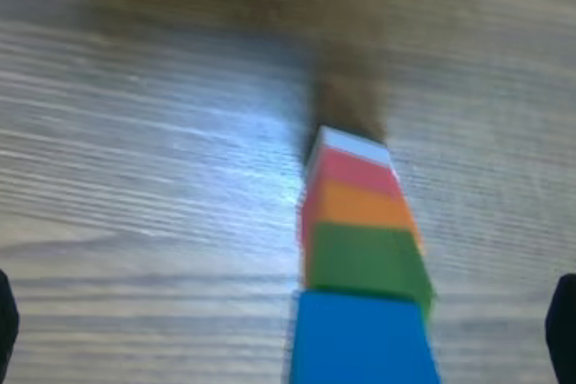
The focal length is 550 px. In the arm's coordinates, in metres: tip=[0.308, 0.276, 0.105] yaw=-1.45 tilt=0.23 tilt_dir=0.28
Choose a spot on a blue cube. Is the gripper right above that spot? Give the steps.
Blue cube: pixel (364, 378)
Spot straight below the gripper: (293, 134)
Offset right in the picture ≈ 0.016 m
Offset up in the picture ≈ -0.012 m
Picture right, in the arm's axes = (cos(yaw), sin(yaw)) = (cos(-1.45), sin(-1.45)) = (0.121, -0.993)
Picture up, in the arm's axes = (-sin(yaw), cos(yaw)) = (0.993, 0.121)
Move = offset right × picture right + offset up × picture up = 0.016 × (0.121, -0.993) + (-0.012) × (0.993, 0.121) = (-0.010, -0.017) m
New position = tip + move = (0.308, 0.276) + (-0.010, -0.017) = (0.298, 0.259) m
Length of the move = √((-0.010)² + (-0.017)²) = 0.01972 m
Lined up (within 0.02 m)? 0.01972 < 0.02, so yes
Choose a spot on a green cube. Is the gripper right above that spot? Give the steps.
Green cube: pixel (364, 262)
Spot straight below the gripper: (293, 134)
Offset right in the picture ≈ 0.018 m
Offset up in the picture ≈ -0.006 m
Picture right, in the arm's axes = (cos(yaw), sin(yaw)) = (cos(-1.45), sin(-1.45)) = (0.121, -0.993)
Picture up, in the arm's axes = (-sin(yaw), cos(yaw)) = (0.993, 0.121)
Move = offset right × picture right + offset up × picture up = 0.018 × (0.121, -0.993) + (-0.006) × (0.993, 0.121) = (-0.004, -0.019) m
New position = tip + move = (0.308, 0.276) + (-0.004, -0.019) = (0.304, 0.257) m
Length of the move = √((-0.004)² + (-0.019)²) = 0.019 m
Lined up (within 0.02 m)? 0.019 < 0.02, so yes
